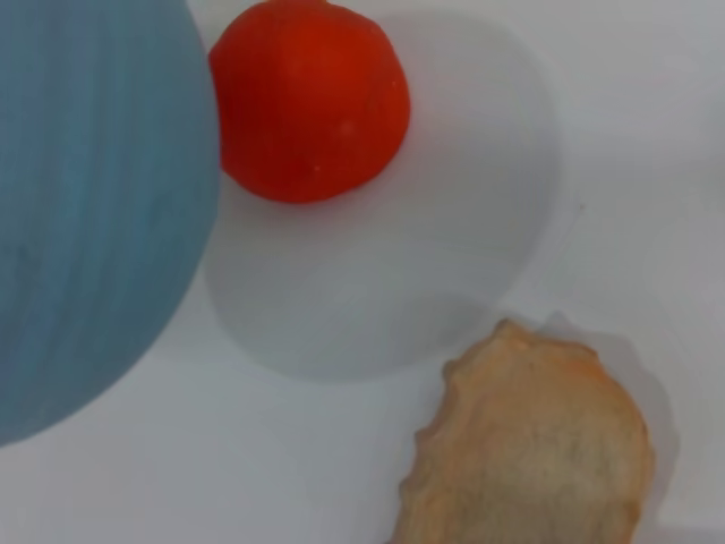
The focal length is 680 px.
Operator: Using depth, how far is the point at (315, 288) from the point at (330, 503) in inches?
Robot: 3.2 inches
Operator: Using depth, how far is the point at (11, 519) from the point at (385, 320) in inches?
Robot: 7.4 inches
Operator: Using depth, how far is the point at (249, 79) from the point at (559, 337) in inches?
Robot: 5.6 inches
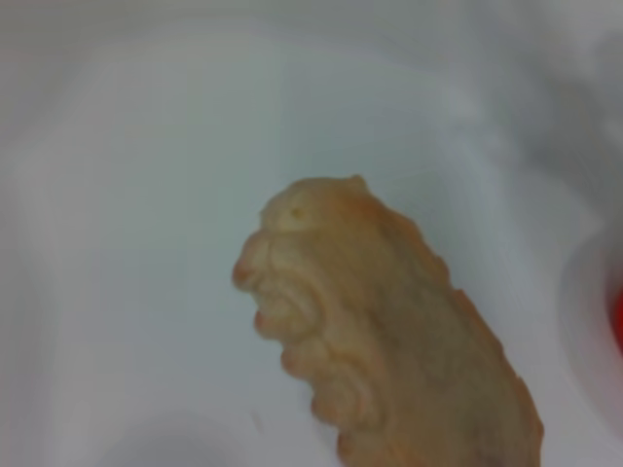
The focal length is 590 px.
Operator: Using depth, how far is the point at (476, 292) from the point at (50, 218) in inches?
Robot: 8.5 inches
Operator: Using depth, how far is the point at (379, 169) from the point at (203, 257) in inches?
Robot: 4.4 inches
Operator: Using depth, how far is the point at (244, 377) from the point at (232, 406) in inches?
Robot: 0.5 inches
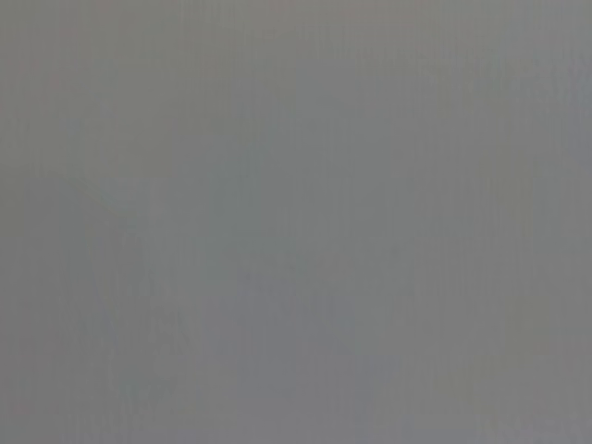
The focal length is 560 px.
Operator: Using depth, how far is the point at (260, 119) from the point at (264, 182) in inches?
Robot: 1.6 inches
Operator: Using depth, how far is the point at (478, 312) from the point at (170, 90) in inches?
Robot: 9.5 inches
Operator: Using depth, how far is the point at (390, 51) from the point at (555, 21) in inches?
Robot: 4.2 inches
